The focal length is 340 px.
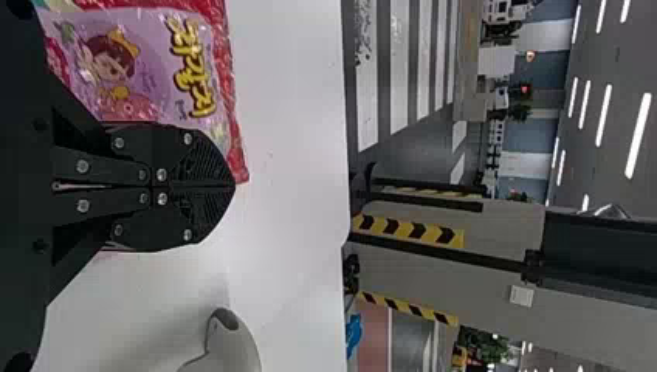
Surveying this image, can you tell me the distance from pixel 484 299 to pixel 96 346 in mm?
2403

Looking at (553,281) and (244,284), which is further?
(553,281)

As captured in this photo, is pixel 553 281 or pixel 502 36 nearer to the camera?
pixel 553 281

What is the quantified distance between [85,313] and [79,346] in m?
0.024

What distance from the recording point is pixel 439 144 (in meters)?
5.285

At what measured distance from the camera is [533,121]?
1276.9 centimetres

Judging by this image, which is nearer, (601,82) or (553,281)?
(553,281)

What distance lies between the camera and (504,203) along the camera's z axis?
2.701 m

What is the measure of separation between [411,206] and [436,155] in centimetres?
273.1

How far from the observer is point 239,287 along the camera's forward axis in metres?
0.393

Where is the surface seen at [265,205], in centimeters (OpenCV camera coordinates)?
(-8.5, 2.6, 42.0)

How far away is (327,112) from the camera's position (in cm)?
52.6

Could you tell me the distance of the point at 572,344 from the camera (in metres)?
2.052

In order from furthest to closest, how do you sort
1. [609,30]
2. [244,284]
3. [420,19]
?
[609,30]
[420,19]
[244,284]

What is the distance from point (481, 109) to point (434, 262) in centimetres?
465.5

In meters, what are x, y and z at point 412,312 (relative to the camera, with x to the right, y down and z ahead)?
(0.594, 0.961, 2.522)

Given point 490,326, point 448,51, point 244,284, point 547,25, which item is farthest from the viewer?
point 547,25

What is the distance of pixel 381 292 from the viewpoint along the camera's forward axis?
8.476 feet

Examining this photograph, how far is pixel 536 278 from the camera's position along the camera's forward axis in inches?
51.39

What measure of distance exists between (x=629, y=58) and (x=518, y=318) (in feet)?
20.041

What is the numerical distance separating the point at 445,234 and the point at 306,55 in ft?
6.570

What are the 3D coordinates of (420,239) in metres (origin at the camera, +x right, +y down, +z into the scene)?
(0.591, 0.374, 2.290)

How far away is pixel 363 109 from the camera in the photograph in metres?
2.523
